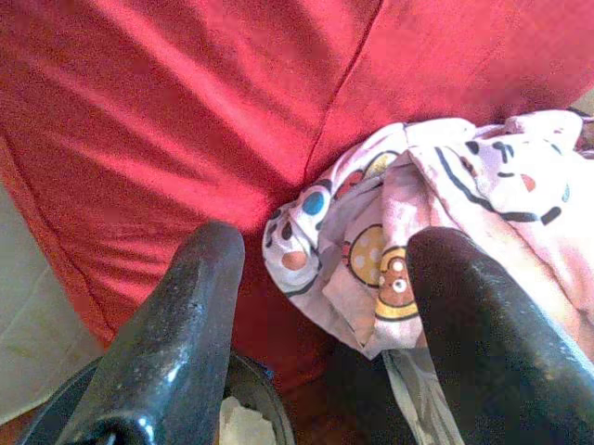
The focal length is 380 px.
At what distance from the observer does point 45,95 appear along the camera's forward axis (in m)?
0.229

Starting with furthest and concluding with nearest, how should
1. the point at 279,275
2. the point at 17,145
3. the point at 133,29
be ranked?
the point at 279,275 > the point at 17,145 > the point at 133,29

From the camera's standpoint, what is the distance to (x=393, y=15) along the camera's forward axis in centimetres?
28.7

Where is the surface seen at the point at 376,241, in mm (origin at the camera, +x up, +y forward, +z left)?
(-20, 390, -84)

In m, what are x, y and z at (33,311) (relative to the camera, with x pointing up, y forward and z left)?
(-0.131, 0.542, 0.380)

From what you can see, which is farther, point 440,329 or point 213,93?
point 213,93

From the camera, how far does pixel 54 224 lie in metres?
0.331

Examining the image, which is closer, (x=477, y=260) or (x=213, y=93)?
(x=477, y=260)

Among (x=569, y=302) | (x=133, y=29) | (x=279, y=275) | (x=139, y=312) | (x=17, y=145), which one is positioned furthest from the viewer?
(x=279, y=275)

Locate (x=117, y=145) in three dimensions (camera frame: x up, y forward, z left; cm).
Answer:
(5.6, 27.0, 12.9)

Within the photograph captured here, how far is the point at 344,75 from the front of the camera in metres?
0.324

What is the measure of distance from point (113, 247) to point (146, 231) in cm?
3.8

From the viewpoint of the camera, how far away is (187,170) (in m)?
0.319

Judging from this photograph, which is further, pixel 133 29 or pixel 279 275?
pixel 279 275

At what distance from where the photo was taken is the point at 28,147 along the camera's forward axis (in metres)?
0.261

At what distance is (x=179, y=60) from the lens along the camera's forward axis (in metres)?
0.235

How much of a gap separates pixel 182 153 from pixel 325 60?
0.136 metres

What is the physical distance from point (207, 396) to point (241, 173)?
308 millimetres

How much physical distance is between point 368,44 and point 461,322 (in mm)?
285

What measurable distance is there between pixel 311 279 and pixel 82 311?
0.273 metres

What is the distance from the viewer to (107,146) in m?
0.269

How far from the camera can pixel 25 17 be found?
0.193 metres

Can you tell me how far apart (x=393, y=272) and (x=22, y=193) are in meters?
0.327
